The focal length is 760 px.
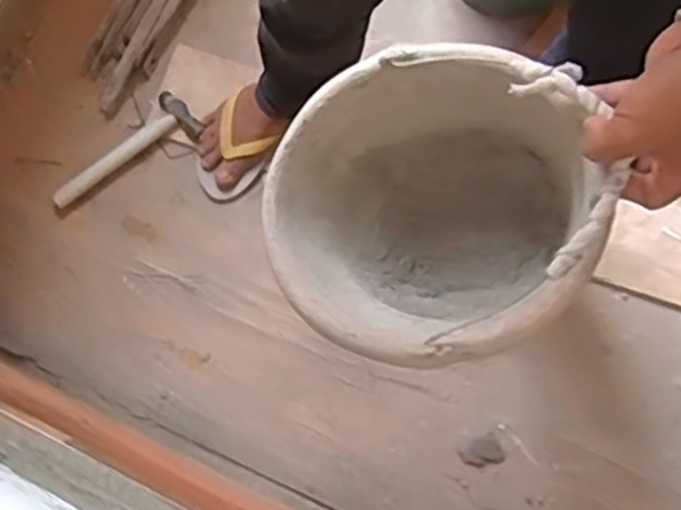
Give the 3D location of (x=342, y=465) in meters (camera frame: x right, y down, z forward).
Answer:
(-0.006, 0.295, 1.108)

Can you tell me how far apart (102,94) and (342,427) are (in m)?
0.62

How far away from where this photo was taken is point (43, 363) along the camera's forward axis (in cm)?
104.4

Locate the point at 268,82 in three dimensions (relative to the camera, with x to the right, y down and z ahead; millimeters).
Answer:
(-113, -260, 1138)

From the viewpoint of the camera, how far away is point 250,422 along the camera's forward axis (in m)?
1.08

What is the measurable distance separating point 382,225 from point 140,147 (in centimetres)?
54.9

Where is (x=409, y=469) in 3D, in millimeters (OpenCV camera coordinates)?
(87, 302, 1131)

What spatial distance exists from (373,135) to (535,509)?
686 mm

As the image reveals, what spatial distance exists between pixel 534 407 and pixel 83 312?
2.196ft

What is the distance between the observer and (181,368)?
3.622 feet

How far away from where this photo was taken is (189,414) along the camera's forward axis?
1079 mm

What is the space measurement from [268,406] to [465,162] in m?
0.53

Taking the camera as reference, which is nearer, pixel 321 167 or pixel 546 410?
pixel 321 167

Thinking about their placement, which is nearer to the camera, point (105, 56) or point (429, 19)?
point (105, 56)

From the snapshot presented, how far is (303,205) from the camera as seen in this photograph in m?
0.68

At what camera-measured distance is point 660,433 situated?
122.4 centimetres

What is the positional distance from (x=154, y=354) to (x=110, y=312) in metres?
0.09

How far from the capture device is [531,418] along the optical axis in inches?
46.52

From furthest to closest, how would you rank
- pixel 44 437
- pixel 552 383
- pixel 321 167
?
pixel 552 383
pixel 321 167
pixel 44 437

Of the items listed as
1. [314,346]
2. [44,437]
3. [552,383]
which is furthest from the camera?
[552,383]

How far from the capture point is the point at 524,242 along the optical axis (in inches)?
28.39

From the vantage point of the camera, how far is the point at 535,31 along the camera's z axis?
1.24 metres

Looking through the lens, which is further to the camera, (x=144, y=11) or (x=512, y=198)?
(x=144, y=11)
